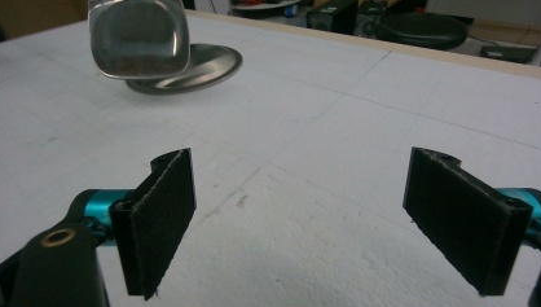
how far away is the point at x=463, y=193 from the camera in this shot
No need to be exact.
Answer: 7 cm or so.
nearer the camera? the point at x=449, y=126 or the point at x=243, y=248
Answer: The point at x=243, y=248 is closer to the camera.
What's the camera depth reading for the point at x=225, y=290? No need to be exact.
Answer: It's about 14 cm away.
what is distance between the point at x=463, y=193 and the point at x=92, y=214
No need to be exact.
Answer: Straight line: 10 cm.
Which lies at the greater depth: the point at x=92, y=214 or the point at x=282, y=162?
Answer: The point at x=282, y=162 is more distant.
